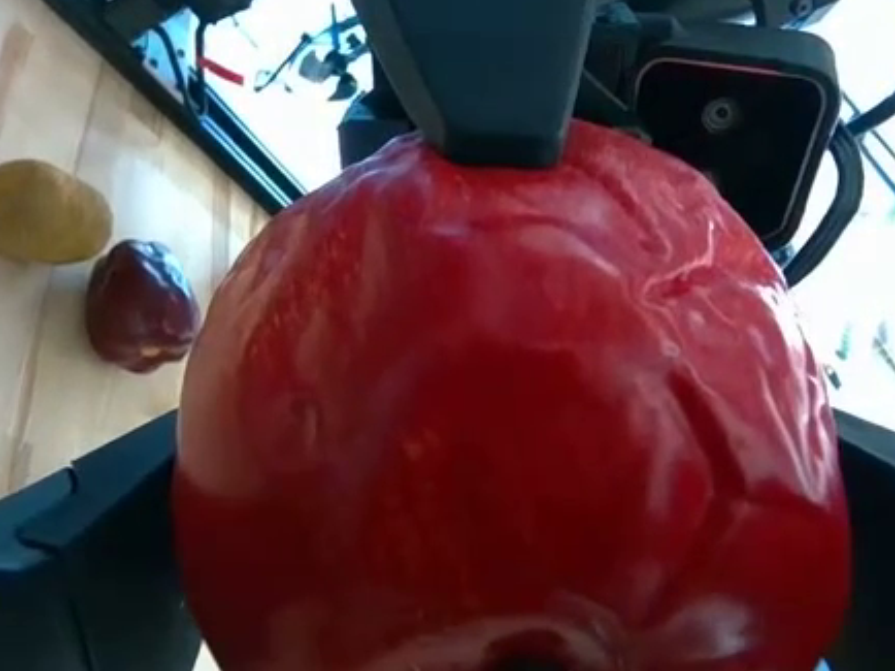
estimated depth of the red fruit seen at (510, 480) ... 0.059 m
